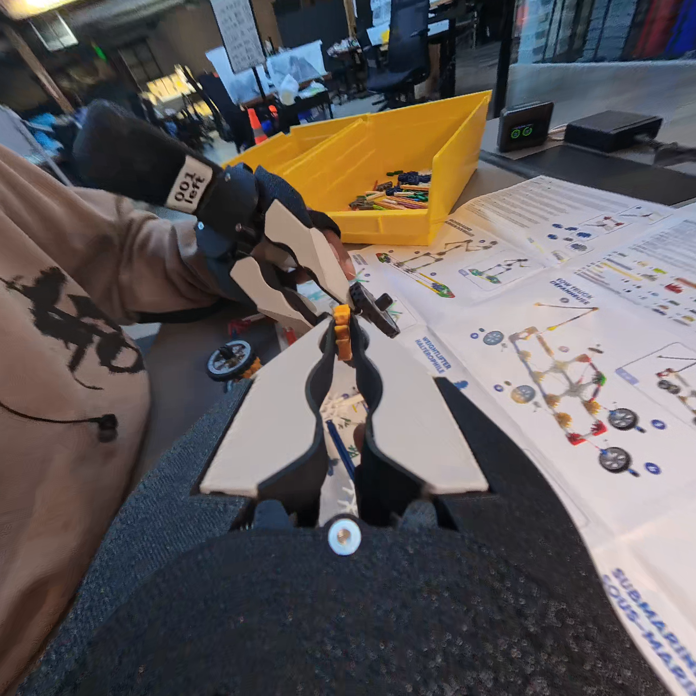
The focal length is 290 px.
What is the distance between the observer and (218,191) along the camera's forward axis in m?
0.230

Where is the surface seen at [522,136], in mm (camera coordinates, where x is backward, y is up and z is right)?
(-511, 370, 306)

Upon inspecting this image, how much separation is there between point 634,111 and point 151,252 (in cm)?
360.3

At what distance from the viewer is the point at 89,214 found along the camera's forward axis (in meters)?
0.322

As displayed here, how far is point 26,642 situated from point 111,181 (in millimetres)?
273

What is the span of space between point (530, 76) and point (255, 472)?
598.6cm

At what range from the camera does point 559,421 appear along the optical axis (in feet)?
0.628

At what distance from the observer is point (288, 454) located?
70 mm

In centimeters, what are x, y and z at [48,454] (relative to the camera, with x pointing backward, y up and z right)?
(-20.7, -7.6, -21.3)

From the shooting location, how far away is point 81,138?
0.158m

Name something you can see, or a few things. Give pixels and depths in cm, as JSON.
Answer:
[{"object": "black wheel", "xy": [373, 307], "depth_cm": 18.7}]

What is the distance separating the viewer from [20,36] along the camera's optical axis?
14.178 ft

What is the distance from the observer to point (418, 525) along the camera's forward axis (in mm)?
56

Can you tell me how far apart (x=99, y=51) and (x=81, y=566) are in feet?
25.105

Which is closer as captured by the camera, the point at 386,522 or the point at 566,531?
the point at 566,531

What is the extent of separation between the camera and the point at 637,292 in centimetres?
24.8

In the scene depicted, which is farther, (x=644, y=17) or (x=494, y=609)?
(x=644, y=17)

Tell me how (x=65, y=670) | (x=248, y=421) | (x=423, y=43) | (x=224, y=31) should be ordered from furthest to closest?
(x=423, y=43), (x=224, y=31), (x=248, y=421), (x=65, y=670)
